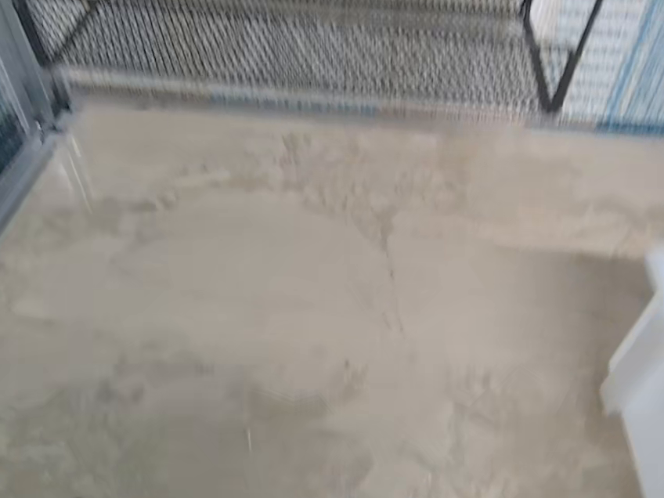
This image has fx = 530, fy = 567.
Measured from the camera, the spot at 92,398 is 10.8 inches away.
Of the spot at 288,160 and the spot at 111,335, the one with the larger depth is the spot at 288,160.
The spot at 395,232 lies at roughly 14.0 inches from the camera.
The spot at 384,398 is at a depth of 10.9 inches.
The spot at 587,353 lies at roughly 11.6 inches from the camera.
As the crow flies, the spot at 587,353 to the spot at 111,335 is 10.6 inches.
